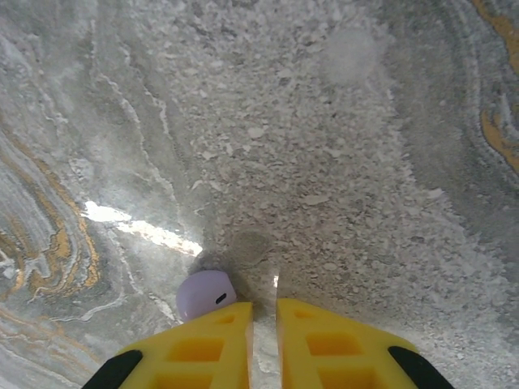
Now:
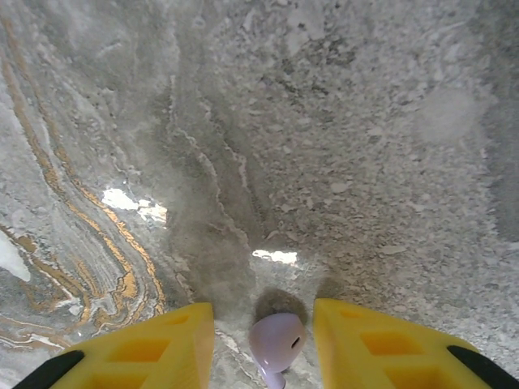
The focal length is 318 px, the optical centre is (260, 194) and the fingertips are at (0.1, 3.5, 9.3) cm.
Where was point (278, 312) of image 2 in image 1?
[208, 270]
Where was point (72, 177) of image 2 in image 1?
[3, 126]
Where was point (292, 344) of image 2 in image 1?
[217, 299]
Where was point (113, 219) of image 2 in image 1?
[43, 170]
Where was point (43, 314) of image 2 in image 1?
out of view
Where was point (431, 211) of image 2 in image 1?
[348, 156]
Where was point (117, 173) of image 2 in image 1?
[46, 121]
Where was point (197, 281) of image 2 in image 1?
[128, 238]
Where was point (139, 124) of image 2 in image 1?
[64, 70]
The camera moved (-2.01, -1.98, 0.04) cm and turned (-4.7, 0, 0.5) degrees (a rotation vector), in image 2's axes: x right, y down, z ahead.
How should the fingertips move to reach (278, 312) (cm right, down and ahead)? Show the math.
In image 1: (208, 270)
Lens distortion: small
Corrected for the turn = (208, 270) rotated by (4.7, 0, -0.5) degrees = (209, 243)
Disparity in x = 209 - 278 = -69 px
Pixels from centre = 209 - 260 = -51 px
Depth = (focal length · move right - pixels from centre · move ahead) / disparity = (318 · (-2.01) - (-51) · 0.04) / (-69) = (-639.18 - (-2.04)) / (-69) = -637.14 / (-69) = 9.2 cm
Right of the camera = (x - centre x) · depth / focal length = (278 - 260) · 9.2 / 318 = 0.5 cm
Down from the camera = (y - centre y) · depth / focal length = (312 - 194) · 9.2 / 318 = 3.4 cm
From the fingertips = (right, down, depth) - fingertips = (0.5, 3.4, 9.2) - (0.1, 3.5, 9.3) = (0.4, -0.1, -0.1) cm
Between the fingers? yes
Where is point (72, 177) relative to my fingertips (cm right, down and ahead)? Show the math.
In image 1: (3, 126)
Lens distortion: small
Corrected for the turn = (3, 126) rotated by (4.7, 0, -0.5) degrees = (-3, 100)
Disparity in y = 100 - 177 = -77 px
Pixels from centre = 100 - 194 = -94 px
Depth = (focal length · move down - pixels from centre · move ahead) / disparity = (318 · (-1.98) - (-94) · 0.04) / (-77) = (-629.64 - (-3.76)) / (-77) = -625.88 / (-77) = 8.1 cm
Right of the camera = (x - centre x) · depth / focal length = (72 - 260) · 8.1 / 318 = -4.8 cm
Down from the camera = (y - centre y) · depth / focal length = (177 - 194) · 8.1 / 318 = -0.4 cm
From the fingertips = (right, down, depth) - fingertips = (-4.8, -0.4, 8.1) - (0.1, 3.5, 9.3) = (-4.9, -3.9, -1.2) cm
Between the fingers? no
